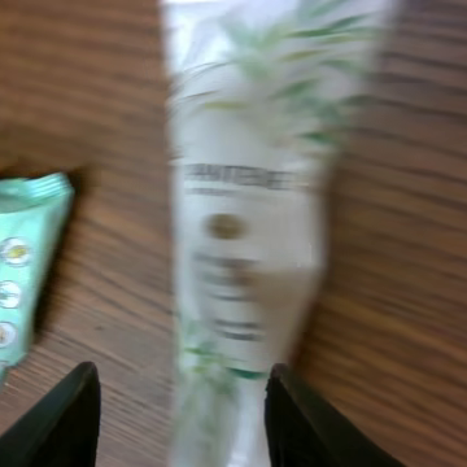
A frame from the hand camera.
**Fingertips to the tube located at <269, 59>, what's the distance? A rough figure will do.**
Approximately 12cm.

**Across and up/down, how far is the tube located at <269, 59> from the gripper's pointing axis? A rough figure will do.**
Right 3cm / up 6cm.

